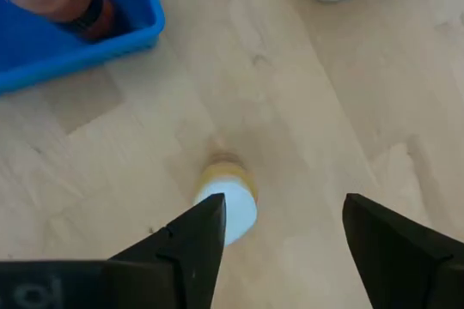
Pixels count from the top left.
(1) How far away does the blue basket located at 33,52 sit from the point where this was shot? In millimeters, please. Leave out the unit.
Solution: 187
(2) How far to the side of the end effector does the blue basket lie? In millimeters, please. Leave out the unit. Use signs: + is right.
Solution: -163
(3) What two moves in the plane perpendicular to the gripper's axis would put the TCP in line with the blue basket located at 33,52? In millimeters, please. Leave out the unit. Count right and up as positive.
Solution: (-163, 56)
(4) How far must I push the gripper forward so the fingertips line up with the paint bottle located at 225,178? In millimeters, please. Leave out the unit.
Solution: 22
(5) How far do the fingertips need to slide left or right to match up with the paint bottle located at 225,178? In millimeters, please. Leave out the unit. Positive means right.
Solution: -25
